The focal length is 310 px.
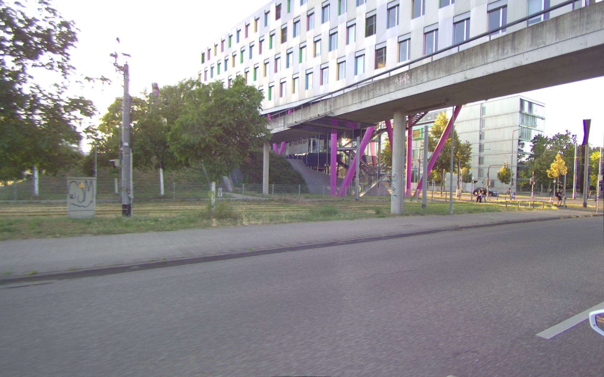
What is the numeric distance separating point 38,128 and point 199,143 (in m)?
4.71

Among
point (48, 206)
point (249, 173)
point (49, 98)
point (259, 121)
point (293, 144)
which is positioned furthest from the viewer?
point (293, 144)

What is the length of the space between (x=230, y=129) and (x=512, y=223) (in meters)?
13.9

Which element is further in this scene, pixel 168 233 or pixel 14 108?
pixel 14 108

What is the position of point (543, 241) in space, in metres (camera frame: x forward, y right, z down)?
(9.67, 7.47, 1.51)

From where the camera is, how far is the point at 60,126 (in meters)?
8.95

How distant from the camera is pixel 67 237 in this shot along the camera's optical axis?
297 inches

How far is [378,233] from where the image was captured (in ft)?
32.8

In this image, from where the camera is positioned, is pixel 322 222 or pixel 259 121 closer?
pixel 322 222

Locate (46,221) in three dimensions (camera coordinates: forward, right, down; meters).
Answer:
(9.95, -8.29, 0.95)

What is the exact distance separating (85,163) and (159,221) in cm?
1910

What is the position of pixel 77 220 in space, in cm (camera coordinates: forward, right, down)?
(1038, -761, 96)

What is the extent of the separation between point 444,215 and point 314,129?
13.4 m

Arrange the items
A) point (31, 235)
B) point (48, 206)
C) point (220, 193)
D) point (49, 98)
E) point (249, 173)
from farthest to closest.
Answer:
point (249, 173) → point (220, 193) → point (48, 206) → point (49, 98) → point (31, 235)

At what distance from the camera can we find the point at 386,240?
939 cm

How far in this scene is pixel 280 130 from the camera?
2729 cm

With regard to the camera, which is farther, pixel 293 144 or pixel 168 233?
pixel 293 144

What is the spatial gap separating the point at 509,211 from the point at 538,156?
2662 inches

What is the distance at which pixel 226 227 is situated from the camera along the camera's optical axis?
988cm

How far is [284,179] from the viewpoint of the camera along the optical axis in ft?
129

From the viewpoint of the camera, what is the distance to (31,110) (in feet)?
29.6

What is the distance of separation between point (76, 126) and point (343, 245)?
9083mm

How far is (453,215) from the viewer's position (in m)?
17.3
